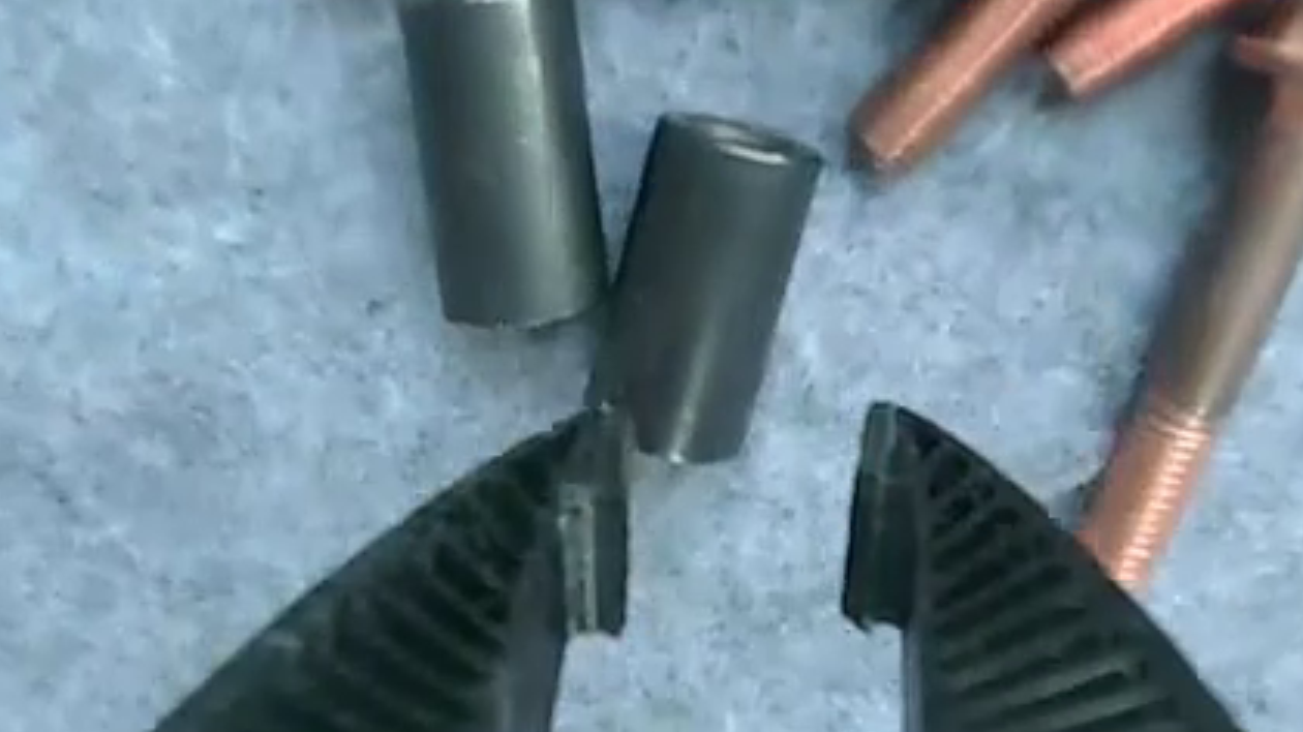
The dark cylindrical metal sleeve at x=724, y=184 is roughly 17 mm across.
